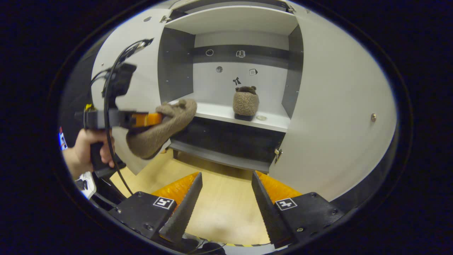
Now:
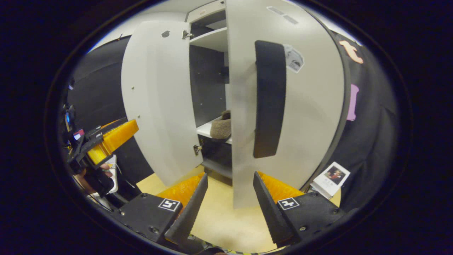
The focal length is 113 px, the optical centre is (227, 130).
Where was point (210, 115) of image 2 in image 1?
[175, 93]
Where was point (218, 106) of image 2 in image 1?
[186, 84]
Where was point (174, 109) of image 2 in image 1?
[140, 85]
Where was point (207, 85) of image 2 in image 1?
[174, 64]
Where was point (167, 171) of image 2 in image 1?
[135, 156]
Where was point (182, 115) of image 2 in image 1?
[148, 92]
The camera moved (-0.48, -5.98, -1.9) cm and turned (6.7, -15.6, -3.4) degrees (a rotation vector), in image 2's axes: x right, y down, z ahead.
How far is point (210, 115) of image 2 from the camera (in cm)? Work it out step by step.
In image 1: (175, 93)
Lens distortion: too large to triangulate
Depth ≈ 56.2 cm
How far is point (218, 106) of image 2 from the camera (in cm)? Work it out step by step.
In image 1: (186, 84)
Lens distortion: too large to triangulate
Depth ≈ 60.3 cm
